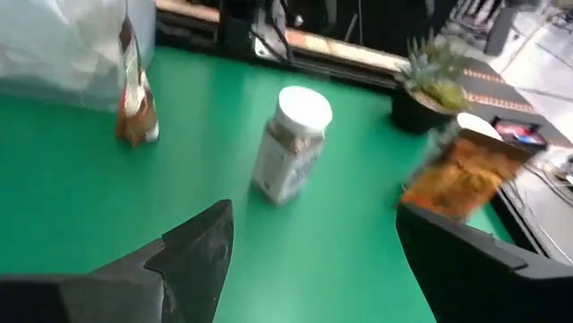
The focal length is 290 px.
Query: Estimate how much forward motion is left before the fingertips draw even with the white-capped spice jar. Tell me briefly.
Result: 136 mm in the pointing direction.
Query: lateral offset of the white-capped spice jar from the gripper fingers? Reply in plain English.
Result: 9 mm left to line up with the white-capped spice jar.
